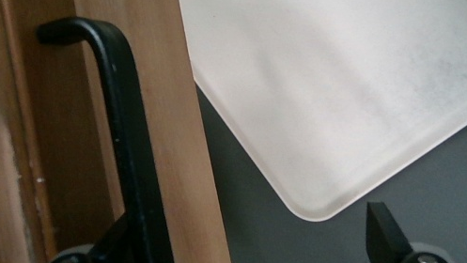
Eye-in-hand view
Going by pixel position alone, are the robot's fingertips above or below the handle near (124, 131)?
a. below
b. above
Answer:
a
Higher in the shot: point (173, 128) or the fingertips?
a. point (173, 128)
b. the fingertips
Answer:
a
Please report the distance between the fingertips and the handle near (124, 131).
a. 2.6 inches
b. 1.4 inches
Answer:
a
